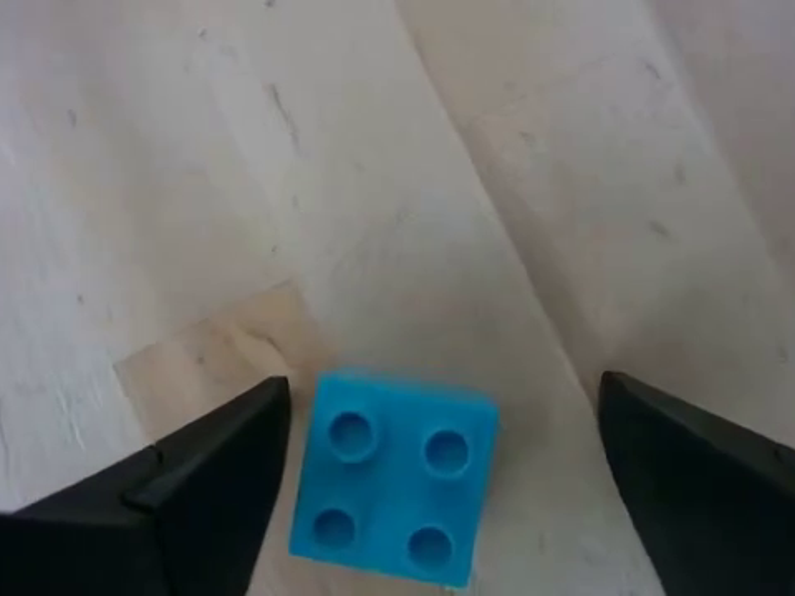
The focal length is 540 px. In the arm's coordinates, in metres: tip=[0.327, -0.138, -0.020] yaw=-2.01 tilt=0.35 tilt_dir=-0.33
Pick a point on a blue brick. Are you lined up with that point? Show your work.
Blue brick: pixel (399, 444)
Spot straight below the gripper: (448, 397)
Error right in the picture: about -0.009 m
Error up in the picture: about -0.003 m
Picture right, in the arm's axes = (cos(yaw), sin(yaw)) = (cos(-2.01), sin(-2.01)) = (-0.425, -0.905)
Picture up, in the arm's axes = (-sin(yaw), cos(yaw)) = (0.905, -0.425)
Move = error right * picture right + error up * picture up = -0.009 * (-0.425, -0.905) + (-0.003) * (0.905, -0.425) = (0.001, 0.009) m
Target = tip + move = (0.327, -0.138) + (0.001, 0.009) = (0.328, -0.129) m
Length of the move = sqrt(0.001^2 + 0.009^2) = 0.009 m
Lined up (within 0.02 m)? 0.009 < 0.02, so yes
